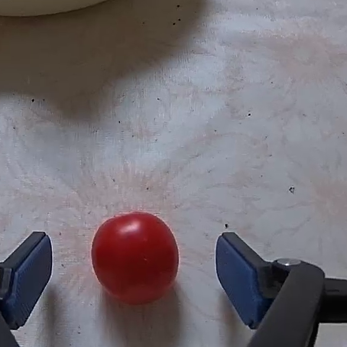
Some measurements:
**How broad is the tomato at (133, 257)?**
About 3.1 cm

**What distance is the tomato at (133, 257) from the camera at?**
About 14.6 cm

